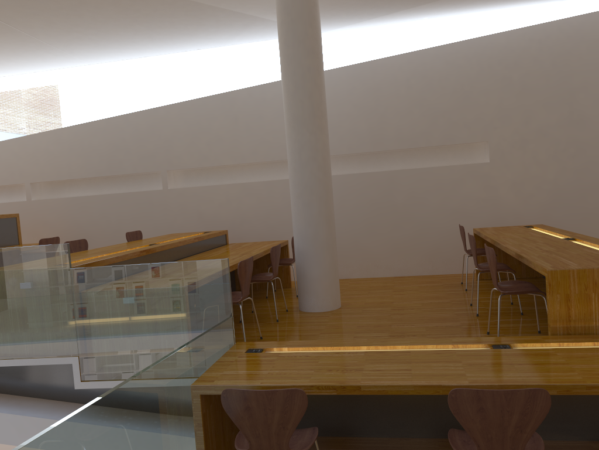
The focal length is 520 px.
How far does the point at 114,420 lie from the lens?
2140 millimetres

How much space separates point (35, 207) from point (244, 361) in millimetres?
6108

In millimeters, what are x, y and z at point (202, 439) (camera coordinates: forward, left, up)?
(2627, 493, -1086)

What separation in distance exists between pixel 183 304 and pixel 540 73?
523cm

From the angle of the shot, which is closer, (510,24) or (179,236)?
(179,236)

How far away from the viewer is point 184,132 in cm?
721

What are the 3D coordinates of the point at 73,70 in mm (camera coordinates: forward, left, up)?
(7602, 3305, 2267)

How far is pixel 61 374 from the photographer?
12.4 feet

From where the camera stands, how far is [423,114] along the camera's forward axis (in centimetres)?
657

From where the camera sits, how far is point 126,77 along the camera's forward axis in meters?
7.45

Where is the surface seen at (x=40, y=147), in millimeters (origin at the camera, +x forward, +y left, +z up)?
(7661, 3831, 1136)

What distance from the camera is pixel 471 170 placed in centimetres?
651

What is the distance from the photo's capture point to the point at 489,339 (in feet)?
9.85

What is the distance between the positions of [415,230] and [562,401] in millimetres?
3841

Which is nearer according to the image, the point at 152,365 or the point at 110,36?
the point at 152,365

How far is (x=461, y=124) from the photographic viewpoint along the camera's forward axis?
21.3 ft

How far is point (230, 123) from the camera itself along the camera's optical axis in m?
7.07

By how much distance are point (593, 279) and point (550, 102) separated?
403cm

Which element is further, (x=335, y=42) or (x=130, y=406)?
(x=335, y=42)

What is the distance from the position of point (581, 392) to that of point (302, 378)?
126 centimetres

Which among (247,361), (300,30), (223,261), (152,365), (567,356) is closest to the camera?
(152,365)

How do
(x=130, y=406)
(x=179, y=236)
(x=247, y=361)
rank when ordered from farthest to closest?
(x=179, y=236), (x=247, y=361), (x=130, y=406)

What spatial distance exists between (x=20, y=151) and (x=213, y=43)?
339cm
